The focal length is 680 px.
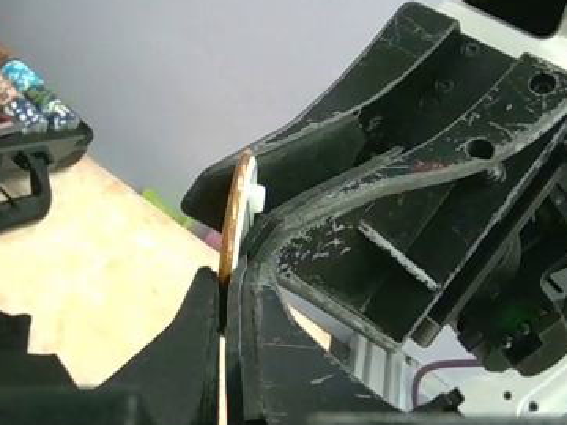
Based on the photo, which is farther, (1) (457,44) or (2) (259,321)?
(1) (457,44)

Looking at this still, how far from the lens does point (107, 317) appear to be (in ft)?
2.03

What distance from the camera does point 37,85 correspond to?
0.74m

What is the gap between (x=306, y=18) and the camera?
75.6cm

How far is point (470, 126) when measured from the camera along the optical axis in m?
0.20

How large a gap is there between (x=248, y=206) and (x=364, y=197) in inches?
1.21

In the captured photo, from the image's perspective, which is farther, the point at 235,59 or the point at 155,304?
the point at 235,59

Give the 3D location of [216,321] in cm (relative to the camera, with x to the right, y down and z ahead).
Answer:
(-1.1, 1.8, 11.2)

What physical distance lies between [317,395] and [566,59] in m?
0.19

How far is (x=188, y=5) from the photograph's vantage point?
771 mm

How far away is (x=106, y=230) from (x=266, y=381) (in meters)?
0.67

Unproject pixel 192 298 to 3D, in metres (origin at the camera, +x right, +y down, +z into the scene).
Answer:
(-0.016, 0.015, 0.122)

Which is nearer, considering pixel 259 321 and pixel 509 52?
pixel 259 321

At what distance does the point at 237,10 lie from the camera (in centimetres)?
76.5

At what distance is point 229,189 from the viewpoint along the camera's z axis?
172 millimetres

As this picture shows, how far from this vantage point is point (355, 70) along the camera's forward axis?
0.724ft

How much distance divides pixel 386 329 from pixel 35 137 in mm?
544

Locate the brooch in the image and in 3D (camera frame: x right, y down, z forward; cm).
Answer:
(241, 210), at (-1.0, -0.1, 15.8)
